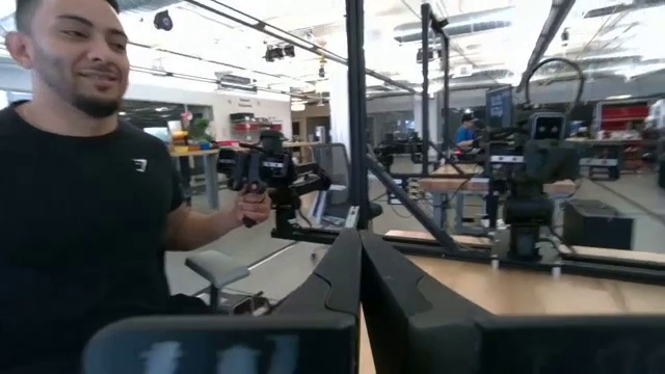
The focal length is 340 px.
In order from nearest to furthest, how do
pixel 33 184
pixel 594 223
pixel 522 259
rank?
pixel 33 184 → pixel 522 259 → pixel 594 223

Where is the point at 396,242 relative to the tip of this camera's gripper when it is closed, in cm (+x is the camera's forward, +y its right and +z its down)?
(72.0, 14.9, 12.1)

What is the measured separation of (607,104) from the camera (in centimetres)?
450.0

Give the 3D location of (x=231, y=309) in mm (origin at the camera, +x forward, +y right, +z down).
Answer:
(453, -136, 167)

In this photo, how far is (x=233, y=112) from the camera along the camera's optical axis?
5.17 m

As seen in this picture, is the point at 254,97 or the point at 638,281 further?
the point at 254,97

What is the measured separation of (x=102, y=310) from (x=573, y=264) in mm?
853

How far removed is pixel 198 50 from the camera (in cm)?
486.1

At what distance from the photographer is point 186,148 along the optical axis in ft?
14.51

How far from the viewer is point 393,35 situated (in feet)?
15.37

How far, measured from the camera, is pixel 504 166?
22.19 inches

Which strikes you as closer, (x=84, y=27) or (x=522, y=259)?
(x=84, y=27)

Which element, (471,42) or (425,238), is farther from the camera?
(471,42)

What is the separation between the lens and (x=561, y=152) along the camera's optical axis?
48.6cm

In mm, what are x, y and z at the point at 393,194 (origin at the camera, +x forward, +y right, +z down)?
(822, 150, 22)

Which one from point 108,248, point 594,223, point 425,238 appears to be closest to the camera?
point 108,248

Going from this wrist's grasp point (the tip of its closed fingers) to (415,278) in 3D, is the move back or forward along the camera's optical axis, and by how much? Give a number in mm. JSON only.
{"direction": "back", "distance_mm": 39}

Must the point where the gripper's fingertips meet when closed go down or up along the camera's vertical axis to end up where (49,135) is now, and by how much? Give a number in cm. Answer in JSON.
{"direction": "up", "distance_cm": 9.6}

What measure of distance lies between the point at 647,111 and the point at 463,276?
5.46 m

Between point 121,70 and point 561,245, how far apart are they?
0.91 m

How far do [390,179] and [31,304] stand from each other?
0.70 meters

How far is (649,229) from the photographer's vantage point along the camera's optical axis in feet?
10.37

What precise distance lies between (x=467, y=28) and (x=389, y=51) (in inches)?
40.63

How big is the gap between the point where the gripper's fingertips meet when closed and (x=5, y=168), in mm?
589

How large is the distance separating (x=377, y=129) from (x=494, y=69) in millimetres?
1880

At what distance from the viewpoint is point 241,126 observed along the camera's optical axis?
5184 millimetres

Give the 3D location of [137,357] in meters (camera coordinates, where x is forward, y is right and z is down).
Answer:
(0.035, -0.020, 0.018)
